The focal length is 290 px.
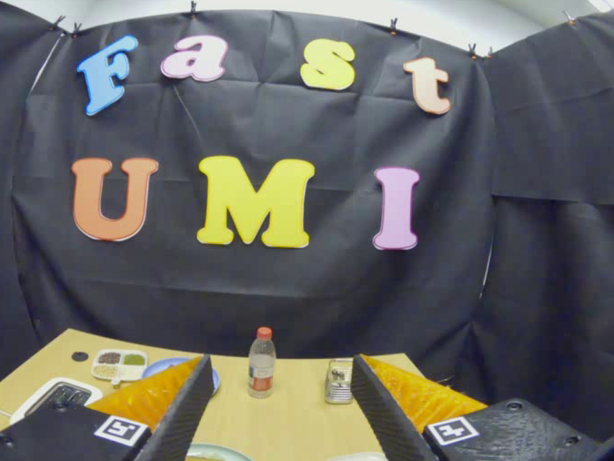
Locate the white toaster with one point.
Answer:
(60,396)

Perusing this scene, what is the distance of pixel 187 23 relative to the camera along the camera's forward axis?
0.77 meters

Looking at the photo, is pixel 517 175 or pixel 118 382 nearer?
pixel 118 382

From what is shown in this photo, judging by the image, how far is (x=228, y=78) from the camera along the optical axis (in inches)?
32.89

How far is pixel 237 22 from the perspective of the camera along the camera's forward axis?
0.80m

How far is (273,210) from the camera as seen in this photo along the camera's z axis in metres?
0.91

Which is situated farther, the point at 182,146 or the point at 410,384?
the point at 182,146

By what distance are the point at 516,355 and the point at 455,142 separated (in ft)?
2.96

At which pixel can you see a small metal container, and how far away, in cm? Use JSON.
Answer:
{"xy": [339, 382], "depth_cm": 62.6}

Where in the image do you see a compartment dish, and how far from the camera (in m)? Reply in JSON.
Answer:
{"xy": [119, 364], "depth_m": 0.594}

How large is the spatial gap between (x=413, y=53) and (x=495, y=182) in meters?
0.66

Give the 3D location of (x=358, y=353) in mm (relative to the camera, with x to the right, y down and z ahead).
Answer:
(202, 528, 1008)

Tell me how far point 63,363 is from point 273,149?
3.271 ft

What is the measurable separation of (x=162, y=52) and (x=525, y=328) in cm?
169.0

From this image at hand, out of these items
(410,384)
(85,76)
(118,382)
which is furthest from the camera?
(85,76)

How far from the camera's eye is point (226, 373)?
0.71m

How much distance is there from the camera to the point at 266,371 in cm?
59.7

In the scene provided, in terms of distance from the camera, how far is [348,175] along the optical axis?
0.93m

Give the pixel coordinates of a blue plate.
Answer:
(163, 365)

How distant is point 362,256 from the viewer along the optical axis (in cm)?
95.9

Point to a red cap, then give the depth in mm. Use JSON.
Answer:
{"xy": [265, 332], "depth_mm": 595}

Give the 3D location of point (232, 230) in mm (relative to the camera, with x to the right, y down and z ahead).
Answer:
(-235, 1, 909)
